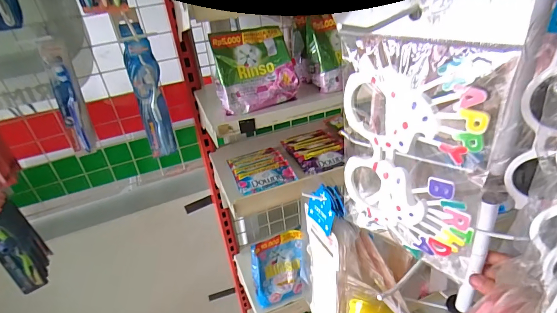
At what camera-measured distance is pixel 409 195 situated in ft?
0.822

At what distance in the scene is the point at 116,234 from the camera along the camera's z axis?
4.636 ft

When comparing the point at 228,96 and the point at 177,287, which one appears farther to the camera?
the point at 177,287

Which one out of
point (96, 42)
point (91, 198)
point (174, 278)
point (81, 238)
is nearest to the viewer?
point (96, 42)

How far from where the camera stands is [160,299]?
149.3cm

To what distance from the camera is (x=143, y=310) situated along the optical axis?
1.469m

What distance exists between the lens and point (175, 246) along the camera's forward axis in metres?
1.498

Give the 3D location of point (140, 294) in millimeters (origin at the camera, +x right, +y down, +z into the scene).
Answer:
(-585, 585, 1467)

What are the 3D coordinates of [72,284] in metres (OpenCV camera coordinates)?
(-0.818, 0.511, 1.372)

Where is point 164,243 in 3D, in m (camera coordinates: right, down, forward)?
(-0.491, 0.375, 1.486)

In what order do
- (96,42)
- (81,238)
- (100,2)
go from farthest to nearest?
(81,238), (96,42), (100,2)

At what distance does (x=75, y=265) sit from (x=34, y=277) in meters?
0.633

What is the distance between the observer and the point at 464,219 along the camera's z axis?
0.757 feet

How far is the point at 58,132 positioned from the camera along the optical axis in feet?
2.593

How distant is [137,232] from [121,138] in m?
0.743

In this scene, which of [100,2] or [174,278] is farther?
[174,278]

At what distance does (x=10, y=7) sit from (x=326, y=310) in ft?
2.165

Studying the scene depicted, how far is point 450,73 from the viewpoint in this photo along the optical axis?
0.645ft

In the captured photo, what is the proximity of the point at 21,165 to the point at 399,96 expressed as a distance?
0.812 m

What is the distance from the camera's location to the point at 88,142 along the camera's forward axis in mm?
725

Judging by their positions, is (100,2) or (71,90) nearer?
(100,2)

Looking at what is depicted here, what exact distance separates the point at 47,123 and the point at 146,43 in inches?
13.05

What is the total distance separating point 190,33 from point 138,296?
47.75 inches
